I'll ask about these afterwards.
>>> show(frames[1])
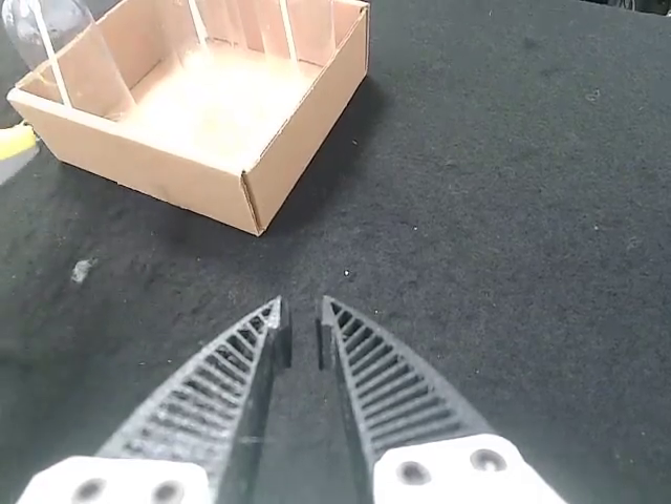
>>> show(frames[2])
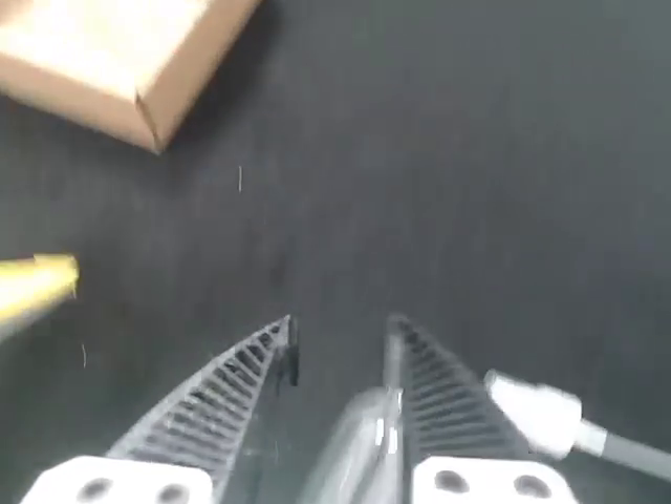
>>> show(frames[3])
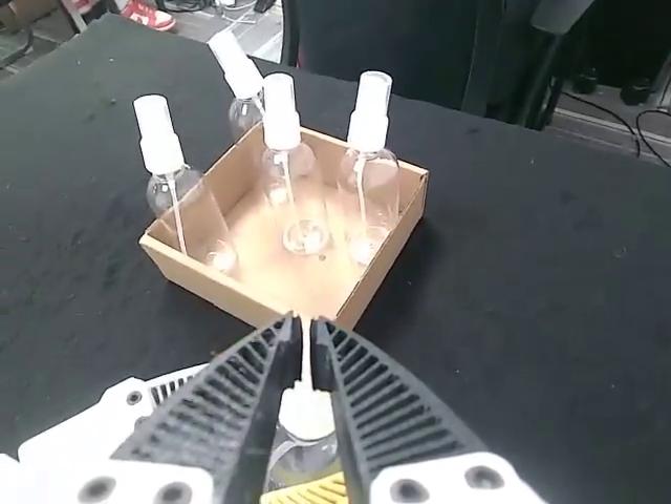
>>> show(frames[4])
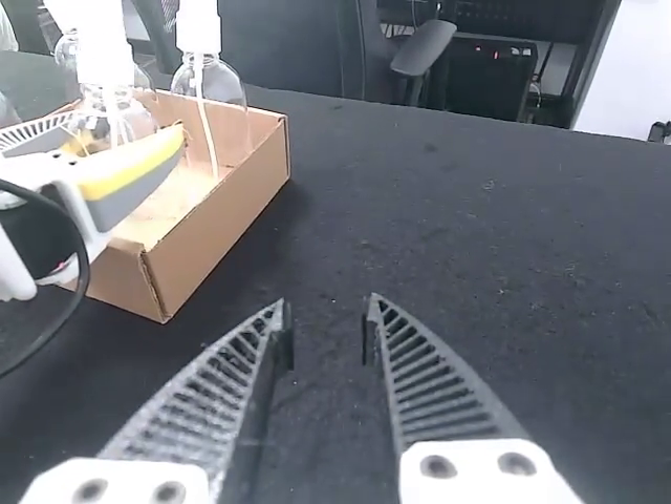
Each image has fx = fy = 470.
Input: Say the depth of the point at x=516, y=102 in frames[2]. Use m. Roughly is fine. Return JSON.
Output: {"value_m": 0.28}
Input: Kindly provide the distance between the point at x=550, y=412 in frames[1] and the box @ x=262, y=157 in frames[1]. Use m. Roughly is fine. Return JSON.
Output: {"value_m": 0.17}
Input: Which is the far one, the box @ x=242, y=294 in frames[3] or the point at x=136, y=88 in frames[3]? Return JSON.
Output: {"value": "point at x=136, y=88 in frames[3]"}
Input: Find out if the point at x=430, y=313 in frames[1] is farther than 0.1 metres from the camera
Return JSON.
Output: {"value": true}
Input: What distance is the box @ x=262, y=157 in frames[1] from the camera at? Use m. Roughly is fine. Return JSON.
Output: {"value_m": 0.23}
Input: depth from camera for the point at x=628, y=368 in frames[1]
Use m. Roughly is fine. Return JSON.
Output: {"value_m": 0.21}
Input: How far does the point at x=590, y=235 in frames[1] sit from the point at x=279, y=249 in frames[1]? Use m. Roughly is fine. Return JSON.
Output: {"value_m": 0.16}
